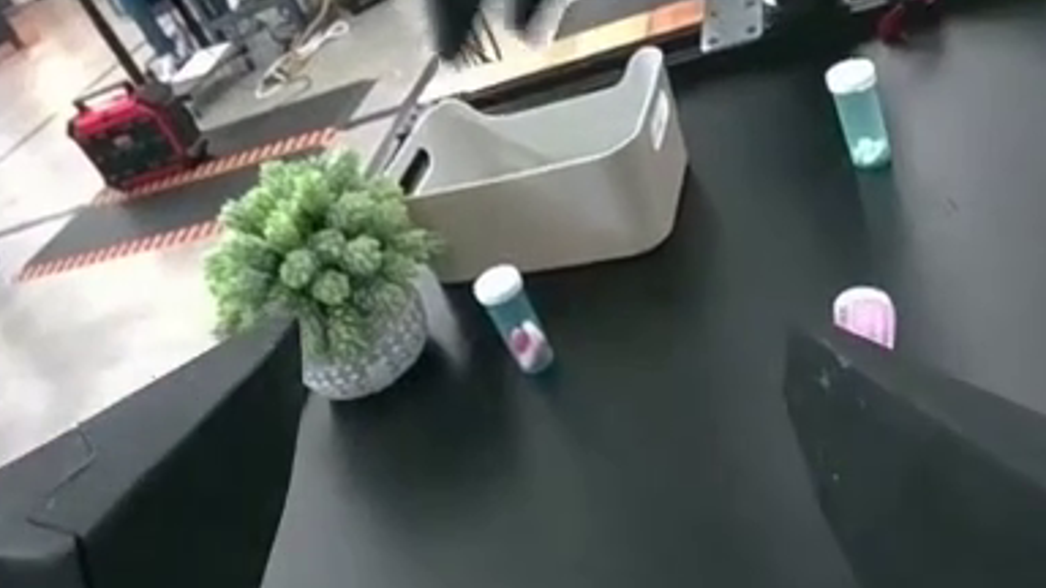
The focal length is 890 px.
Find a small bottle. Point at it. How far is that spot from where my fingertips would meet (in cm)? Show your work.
Where the fingertips would meet: pixel (550, 355), depth ≈ 11.0 cm
Small bottle: pixel (516, 328), depth ≈ 49.4 cm
Forward = object depth - fingertip depth = 49.4 - 11.0 = 38.4 cm
Right of the fingertips ≈ 1.7 cm
Down from the fingertips ≈ 5.2 cm
Total distance = sqrt(forward^2 + right^2 + down^2) = sqrt(38.4^2 + 1.7^2 + 5.2^2) = 38.8 cm
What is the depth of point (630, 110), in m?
0.630
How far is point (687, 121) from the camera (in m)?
0.663
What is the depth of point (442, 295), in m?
0.615
